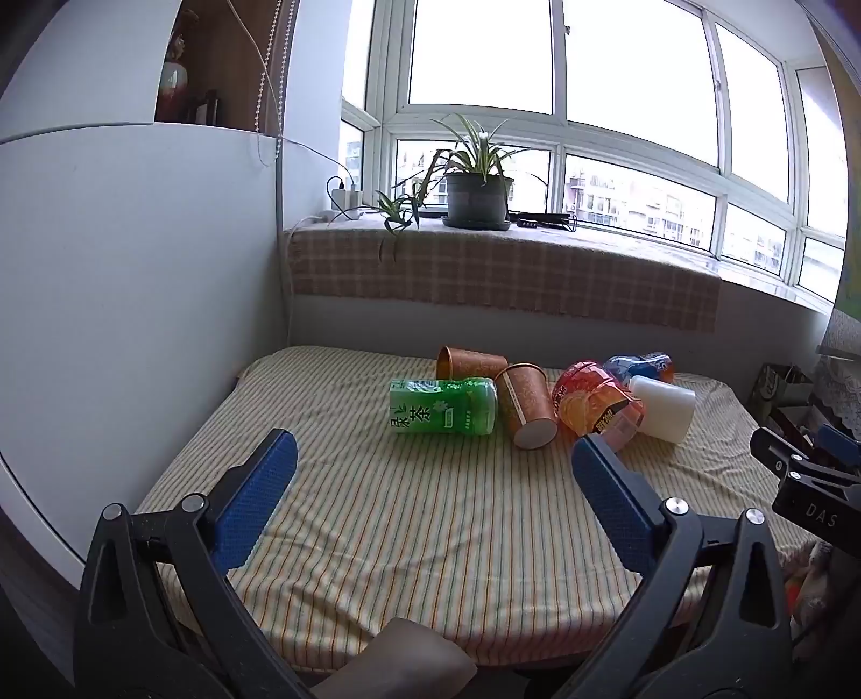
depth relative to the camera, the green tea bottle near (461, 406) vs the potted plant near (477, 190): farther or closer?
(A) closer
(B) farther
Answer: (A) closer
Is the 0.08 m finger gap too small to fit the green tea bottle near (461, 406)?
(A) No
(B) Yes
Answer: (A) No
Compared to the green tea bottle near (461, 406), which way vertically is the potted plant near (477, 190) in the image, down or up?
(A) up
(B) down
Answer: (A) up
